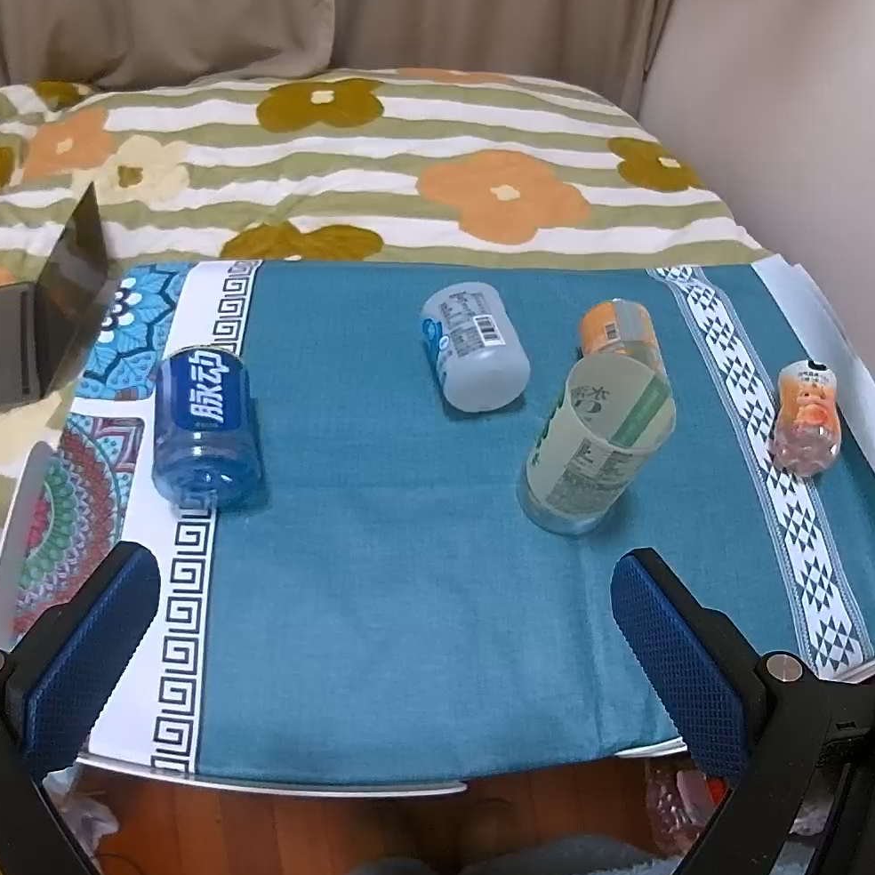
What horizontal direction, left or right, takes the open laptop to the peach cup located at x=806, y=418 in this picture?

right

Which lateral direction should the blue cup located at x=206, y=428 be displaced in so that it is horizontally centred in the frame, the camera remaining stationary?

right

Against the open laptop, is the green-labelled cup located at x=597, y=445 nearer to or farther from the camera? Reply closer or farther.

closer

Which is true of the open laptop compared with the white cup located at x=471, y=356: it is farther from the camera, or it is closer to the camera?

farther

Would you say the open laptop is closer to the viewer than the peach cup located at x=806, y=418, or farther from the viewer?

farther

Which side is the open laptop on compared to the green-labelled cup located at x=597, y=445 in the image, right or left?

left

